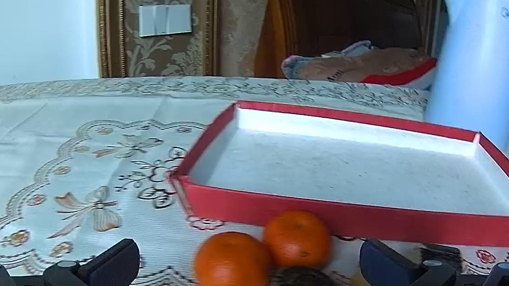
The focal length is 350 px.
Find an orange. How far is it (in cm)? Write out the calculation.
Position in the image: (231, 261)
Endpoints: (194, 266), (269, 266)
Size in the image = 269 − 194 = 75 px
Real size ≈ 4.2 cm
Distance from the camera = focal length × real size / size in the image = 350 × 4.2 / 75 = 19.6 cm
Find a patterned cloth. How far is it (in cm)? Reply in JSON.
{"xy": [20, 176], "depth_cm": 29.0}
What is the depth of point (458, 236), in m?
0.23
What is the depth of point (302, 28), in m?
1.27
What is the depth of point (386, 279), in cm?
11.0
